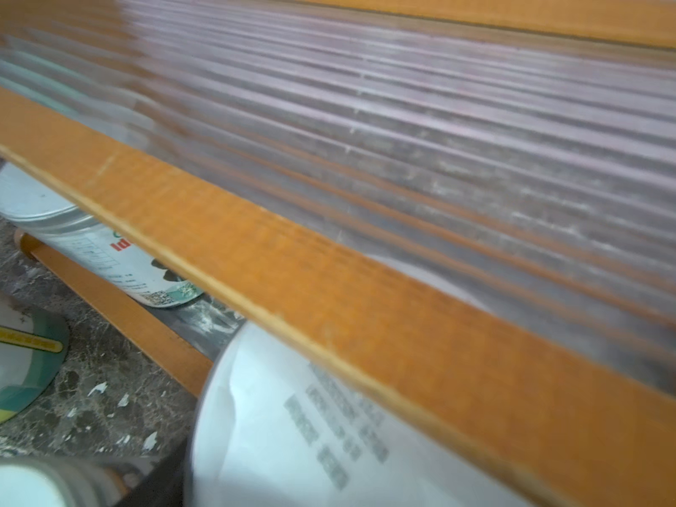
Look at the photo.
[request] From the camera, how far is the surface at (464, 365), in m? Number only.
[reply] 0.042
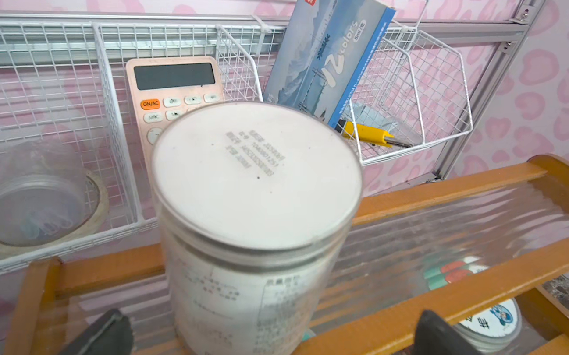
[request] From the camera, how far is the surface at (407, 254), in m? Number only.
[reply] 0.228
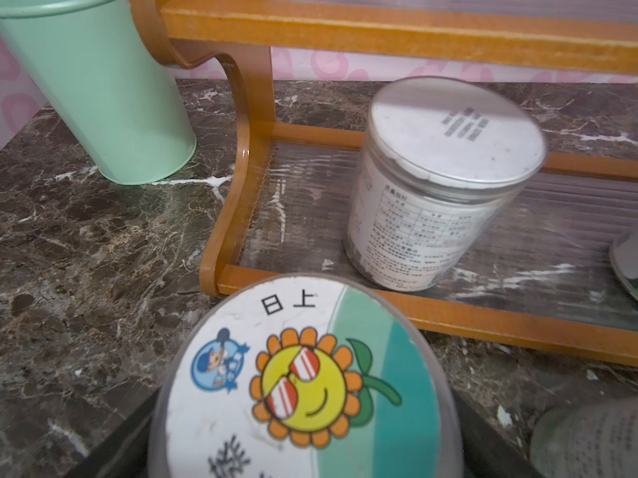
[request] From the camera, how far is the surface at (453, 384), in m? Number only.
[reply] 0.180
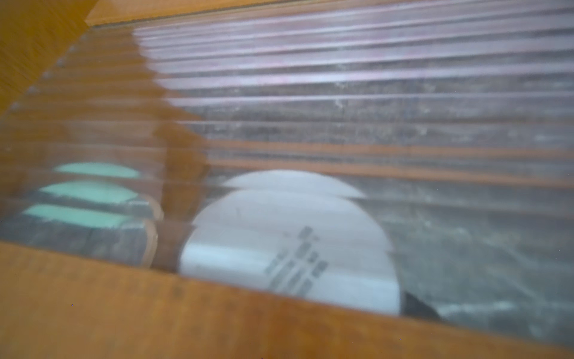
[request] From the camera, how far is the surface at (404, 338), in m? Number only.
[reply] 0.067
